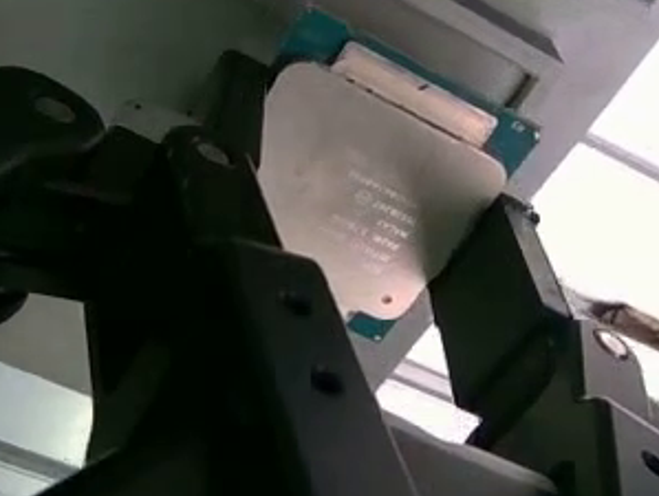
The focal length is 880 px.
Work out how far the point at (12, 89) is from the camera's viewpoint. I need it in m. 0.104
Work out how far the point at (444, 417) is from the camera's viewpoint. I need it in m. 0.239
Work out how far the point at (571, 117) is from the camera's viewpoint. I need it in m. 0.178
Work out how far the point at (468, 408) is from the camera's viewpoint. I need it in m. 0.136
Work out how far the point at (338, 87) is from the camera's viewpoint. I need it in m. 0.136
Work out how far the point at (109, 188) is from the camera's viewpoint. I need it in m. 0.106
